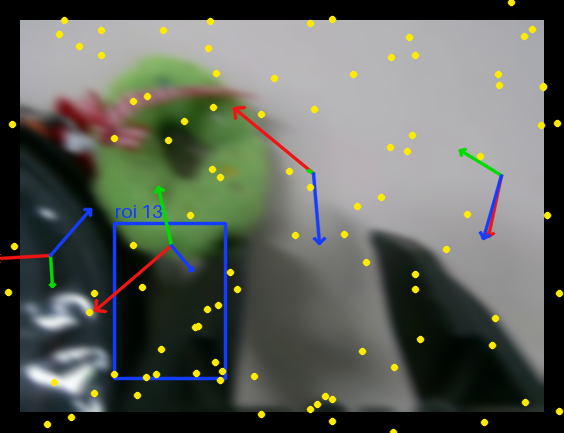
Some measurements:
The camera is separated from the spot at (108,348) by 0.097 meters.
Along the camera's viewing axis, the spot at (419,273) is 0.077 meters out.
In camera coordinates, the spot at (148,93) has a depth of 0.107 meters.
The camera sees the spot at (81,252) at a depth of 0.100 meters.
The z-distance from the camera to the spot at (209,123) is 0.113 meters.
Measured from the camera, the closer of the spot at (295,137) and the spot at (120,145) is the spot at (120,145).
